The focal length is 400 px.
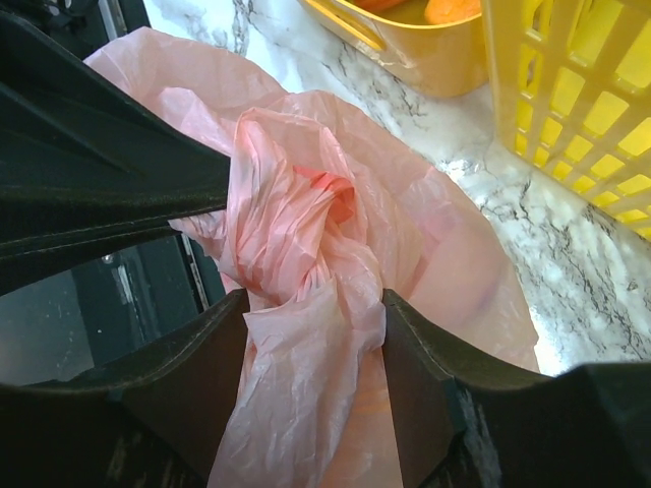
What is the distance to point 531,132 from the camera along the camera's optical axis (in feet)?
0.690

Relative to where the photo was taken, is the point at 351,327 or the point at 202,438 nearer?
the point at 202,438

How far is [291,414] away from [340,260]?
5.0 cm

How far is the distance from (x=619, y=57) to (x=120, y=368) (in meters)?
0.145

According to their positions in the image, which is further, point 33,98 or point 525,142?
point 525,142

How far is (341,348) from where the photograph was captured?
12.3 centimetres

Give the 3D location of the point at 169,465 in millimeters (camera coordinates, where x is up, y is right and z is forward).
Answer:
(-41, -30, 74)

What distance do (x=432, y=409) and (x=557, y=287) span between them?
23.8 centimetres

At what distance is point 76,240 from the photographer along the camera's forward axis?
99 millimetres

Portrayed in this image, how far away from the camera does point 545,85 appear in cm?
15.2

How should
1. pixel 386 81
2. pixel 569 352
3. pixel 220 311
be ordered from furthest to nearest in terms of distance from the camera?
pixel 386 81 → pixel 569 352 → pixel 220 311

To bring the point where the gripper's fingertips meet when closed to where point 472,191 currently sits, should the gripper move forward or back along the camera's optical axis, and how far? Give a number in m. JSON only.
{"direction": "forward", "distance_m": 0.139}

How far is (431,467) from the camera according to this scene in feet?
0.241

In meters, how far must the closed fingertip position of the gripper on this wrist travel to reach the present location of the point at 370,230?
0.034

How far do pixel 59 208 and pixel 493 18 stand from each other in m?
0.144

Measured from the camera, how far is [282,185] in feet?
0.412

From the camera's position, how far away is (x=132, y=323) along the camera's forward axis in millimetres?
366

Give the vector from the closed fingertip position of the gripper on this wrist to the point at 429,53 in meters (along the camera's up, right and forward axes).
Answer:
(0.125, 0.062, 0.067)

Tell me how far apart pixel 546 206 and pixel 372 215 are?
0.583ft

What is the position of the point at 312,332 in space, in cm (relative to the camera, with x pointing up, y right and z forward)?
(-2.6, -0.5, 11.8)

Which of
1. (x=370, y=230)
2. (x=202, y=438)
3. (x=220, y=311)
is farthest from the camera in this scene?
(x=370, y=230)

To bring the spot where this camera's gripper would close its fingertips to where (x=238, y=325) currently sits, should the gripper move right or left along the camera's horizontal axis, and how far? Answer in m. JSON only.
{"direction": "left", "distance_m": 0.023}

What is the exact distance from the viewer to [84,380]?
0.070 metres

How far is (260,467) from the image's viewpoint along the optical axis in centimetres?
11.1

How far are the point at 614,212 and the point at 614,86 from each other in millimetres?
144

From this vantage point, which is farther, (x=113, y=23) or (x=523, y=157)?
(x=113, y=23)

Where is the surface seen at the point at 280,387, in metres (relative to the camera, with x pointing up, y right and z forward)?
(-0.040, -0.014, 0.113)
